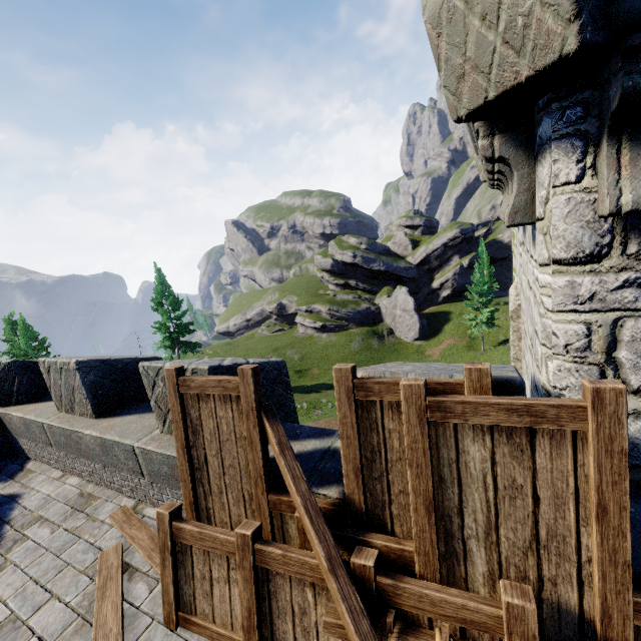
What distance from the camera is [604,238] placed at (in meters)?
2.04

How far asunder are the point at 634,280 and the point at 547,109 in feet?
4.03

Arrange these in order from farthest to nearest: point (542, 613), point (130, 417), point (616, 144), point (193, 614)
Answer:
1. point (130, 417)
2. point (193, 614)
3. point (542, 613)
4. point (616, 144)

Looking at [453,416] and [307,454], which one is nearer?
[453,416]

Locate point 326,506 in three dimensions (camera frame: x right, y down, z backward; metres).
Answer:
(0.05, 1.59, -2.74)

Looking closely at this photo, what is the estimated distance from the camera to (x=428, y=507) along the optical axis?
217 cm

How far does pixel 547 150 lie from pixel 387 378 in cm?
188

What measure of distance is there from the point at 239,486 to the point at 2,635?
9.36 feet

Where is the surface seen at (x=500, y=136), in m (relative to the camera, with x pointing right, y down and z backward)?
(1.37, -1.40, -2.44)

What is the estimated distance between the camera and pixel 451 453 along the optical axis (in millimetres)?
2125

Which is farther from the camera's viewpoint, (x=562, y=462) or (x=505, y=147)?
(x=505, y=147)

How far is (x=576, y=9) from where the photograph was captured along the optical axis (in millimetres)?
1444

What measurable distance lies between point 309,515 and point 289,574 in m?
0.54

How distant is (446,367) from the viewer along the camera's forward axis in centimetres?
313

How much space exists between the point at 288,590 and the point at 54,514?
4.42 m

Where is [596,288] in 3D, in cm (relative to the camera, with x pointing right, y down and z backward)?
(183, -21, -213)

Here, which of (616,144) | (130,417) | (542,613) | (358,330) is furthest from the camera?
(358,330)

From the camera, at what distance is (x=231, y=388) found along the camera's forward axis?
3.01 metres

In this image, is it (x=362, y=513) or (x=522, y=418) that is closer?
(x=522, y=418)

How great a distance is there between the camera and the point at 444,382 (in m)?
2.23

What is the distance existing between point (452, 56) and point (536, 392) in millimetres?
2823

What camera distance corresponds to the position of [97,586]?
349cm

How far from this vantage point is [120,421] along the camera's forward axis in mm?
5074
